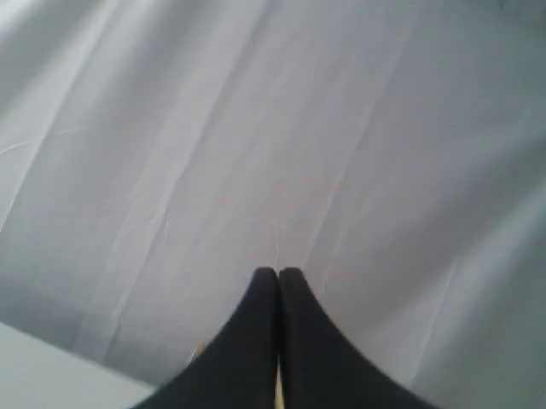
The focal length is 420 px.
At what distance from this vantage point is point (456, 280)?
765mm

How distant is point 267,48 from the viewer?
80.4 cm

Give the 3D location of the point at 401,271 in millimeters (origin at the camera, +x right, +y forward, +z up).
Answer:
(237, 768, -156)

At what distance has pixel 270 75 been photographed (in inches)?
31.49

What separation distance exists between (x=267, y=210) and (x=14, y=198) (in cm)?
46.6

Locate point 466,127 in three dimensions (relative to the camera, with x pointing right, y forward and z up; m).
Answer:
(0.364, 0.791, 0.109)

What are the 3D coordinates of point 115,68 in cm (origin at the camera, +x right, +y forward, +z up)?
(-29.4, 79.9, 22.1)

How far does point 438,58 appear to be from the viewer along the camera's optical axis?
0.802 metres

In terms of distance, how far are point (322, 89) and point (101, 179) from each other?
17.60 inches

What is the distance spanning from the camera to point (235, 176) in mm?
784

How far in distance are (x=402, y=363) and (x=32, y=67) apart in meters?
0.871

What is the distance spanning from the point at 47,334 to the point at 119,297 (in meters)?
0.145

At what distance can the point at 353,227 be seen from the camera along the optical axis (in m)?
0.775

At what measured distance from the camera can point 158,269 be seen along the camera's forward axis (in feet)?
2.532

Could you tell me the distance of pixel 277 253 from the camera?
2.532ft

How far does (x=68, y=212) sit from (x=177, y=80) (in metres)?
0.317

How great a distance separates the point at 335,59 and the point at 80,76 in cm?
48.5

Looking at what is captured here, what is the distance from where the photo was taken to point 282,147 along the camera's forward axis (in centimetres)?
79.0
